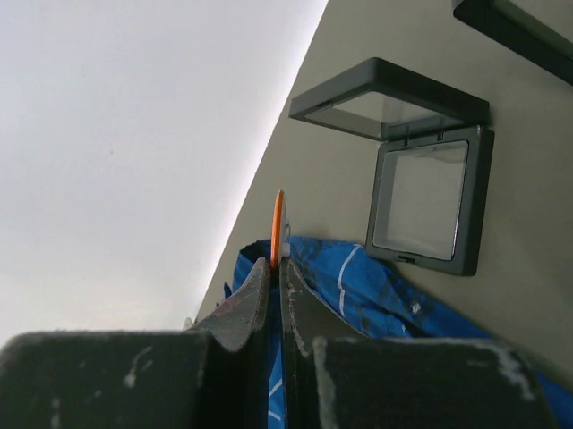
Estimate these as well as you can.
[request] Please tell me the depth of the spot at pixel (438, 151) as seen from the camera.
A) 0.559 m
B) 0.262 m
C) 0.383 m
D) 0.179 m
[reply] D
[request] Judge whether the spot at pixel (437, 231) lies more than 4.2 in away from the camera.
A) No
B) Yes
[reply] B
